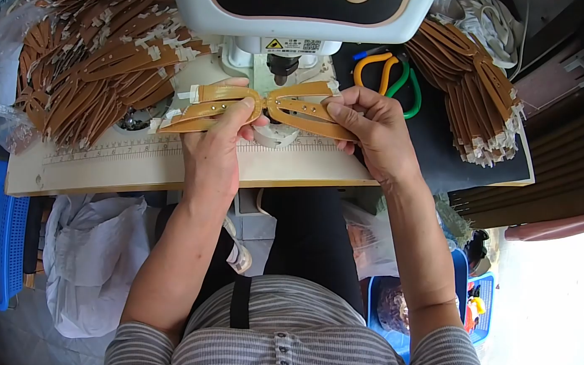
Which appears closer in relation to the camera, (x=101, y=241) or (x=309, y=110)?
(x=309, y=110)

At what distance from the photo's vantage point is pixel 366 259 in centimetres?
84.3

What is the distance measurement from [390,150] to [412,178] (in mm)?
39

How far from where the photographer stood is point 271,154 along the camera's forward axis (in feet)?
0.961

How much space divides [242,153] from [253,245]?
765 mm

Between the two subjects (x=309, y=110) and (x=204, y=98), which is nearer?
(x=204, y=98)

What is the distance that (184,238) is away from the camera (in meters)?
0.229

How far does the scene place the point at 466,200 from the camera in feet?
2.965

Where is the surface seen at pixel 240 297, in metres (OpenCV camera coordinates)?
(-0.071, 0.164, 0.337)

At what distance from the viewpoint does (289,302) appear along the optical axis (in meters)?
0.333

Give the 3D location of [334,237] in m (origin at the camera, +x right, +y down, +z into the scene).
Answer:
(0.083, 0.106, 0.492)

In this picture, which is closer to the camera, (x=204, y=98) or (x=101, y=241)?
(x=204, y=98)

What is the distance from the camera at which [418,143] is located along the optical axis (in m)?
0.328

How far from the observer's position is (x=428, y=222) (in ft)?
0.851

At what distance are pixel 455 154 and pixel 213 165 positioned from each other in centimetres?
32.3

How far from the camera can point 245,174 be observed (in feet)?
0.937

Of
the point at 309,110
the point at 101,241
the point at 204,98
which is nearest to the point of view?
the point at 204,98

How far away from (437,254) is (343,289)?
23.5cm

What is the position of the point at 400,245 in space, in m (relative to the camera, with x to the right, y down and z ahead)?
(0.137, 0.076, 0.294)

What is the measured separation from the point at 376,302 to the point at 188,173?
0.938m

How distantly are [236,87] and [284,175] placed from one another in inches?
4.38

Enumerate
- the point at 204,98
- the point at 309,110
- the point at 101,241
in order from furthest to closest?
the point at 101,241
the point at 309,110
the point at 204,98

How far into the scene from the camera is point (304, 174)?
0.297m
